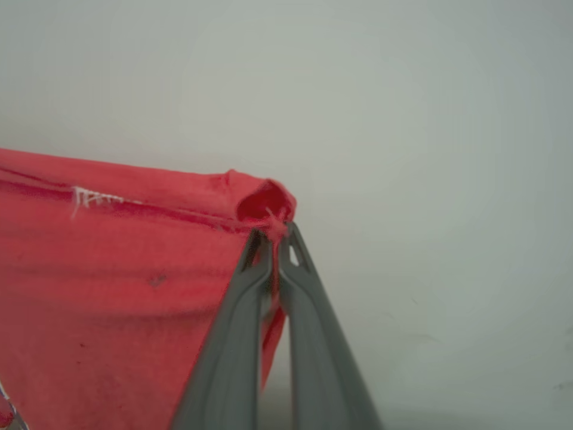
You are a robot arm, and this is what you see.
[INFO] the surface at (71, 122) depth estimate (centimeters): 28
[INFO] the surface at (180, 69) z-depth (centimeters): 27
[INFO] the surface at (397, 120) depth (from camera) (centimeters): 26
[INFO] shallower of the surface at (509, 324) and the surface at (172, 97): surface at (172, 97)
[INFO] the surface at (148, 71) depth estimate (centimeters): 27
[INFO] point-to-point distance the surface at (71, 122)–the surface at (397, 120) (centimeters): 31
